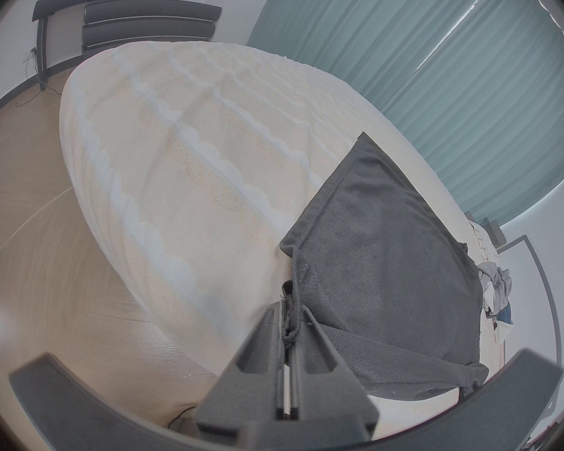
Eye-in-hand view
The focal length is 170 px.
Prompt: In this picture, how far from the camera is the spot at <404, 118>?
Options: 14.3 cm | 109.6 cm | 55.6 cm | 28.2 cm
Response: 109.6 cm

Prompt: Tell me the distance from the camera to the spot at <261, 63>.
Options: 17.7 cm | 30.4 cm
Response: 30.4 cm

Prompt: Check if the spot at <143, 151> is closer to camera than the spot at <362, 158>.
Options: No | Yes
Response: Yes

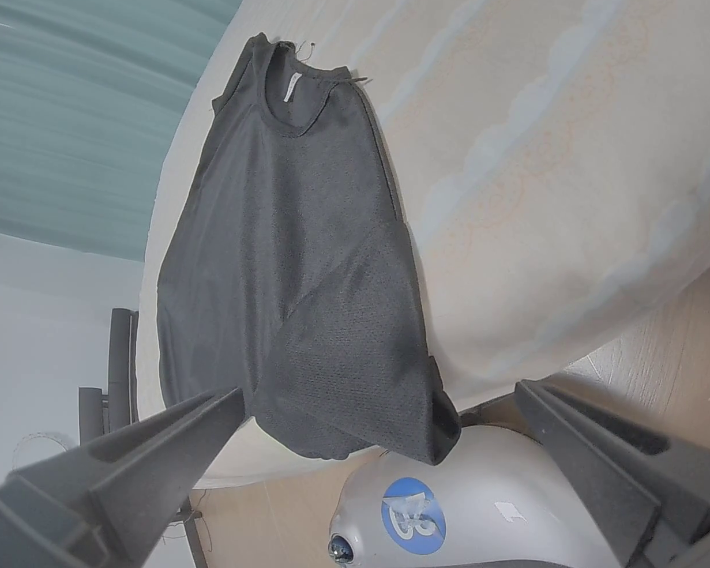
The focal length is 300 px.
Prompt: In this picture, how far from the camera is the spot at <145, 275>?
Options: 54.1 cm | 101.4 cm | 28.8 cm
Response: 101.4 cm

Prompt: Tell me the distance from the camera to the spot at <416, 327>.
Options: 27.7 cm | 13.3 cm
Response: 13.3 cm

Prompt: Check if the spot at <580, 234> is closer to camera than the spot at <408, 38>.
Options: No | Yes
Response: Yes

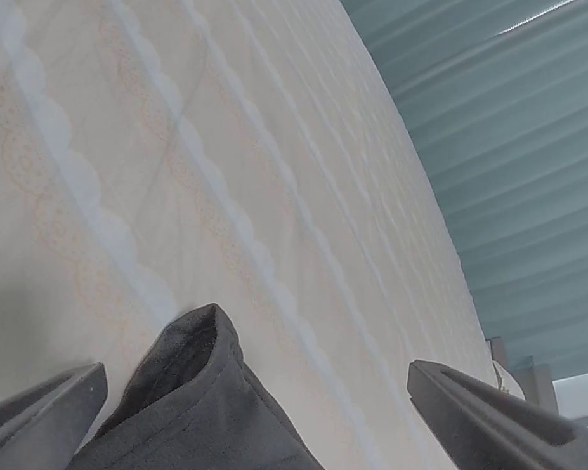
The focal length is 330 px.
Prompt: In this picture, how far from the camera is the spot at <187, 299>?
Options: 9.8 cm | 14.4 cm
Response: 14.4 cm

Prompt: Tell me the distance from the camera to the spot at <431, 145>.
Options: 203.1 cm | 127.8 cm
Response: 127.8 cm

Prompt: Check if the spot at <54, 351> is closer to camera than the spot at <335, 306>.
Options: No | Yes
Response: Yes

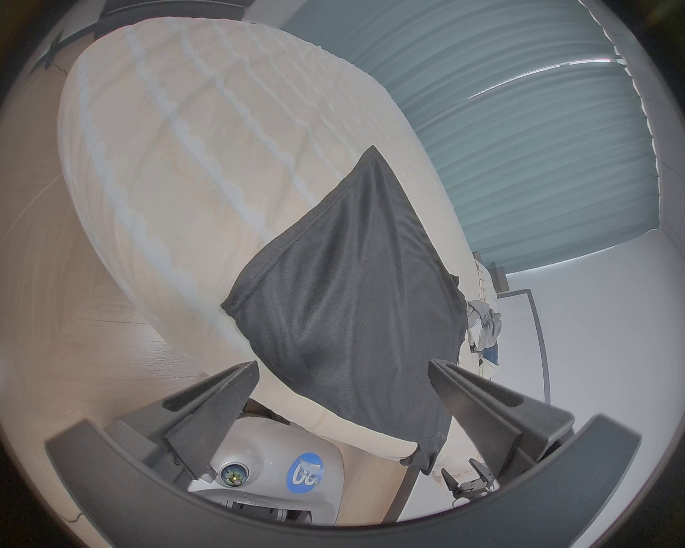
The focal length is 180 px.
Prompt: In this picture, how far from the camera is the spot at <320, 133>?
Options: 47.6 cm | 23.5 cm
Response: 23.5 cm

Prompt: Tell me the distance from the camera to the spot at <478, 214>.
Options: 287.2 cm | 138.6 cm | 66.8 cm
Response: 138.6 cm

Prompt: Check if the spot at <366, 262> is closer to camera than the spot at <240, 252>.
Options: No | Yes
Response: No

